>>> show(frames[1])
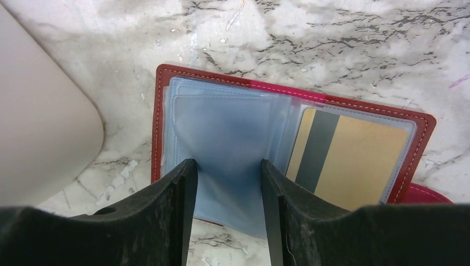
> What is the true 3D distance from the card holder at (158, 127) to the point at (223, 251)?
About 10.5 cm.
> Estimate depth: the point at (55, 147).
Roughly 13.1 cm.
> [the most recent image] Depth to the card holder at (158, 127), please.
The card holder at (158, 127) sits about 16.0 cm away.
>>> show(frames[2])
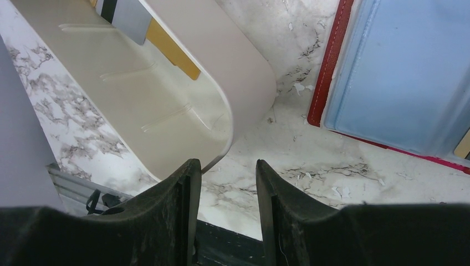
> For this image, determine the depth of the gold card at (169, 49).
Roughly 22.1 cm from the viewpoint.
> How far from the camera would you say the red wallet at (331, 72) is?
It's about 16.1 cm away.
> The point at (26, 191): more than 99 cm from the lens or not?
no
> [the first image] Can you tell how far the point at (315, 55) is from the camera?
Around 13.1 cm.
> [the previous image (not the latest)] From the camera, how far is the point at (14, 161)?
Maybe 10.9 cm.
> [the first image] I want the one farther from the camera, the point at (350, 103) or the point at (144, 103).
The point at (144, 103) is farther.
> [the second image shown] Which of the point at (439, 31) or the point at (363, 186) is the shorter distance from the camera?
The point at (439, 31).
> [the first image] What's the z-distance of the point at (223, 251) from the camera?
I'd estimate 18.3 cm.
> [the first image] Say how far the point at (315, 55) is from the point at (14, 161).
Just about 15.7 cm.
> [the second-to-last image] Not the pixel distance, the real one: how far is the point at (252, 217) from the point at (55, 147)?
Approximately 12.3 cm.
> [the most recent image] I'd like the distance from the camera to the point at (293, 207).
It's 7.5 cm away.
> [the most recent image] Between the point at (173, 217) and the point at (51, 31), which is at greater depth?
That's the point at (51, 31).
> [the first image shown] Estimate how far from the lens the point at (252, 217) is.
The point at (252, 217) sits about 16.0 cm away.
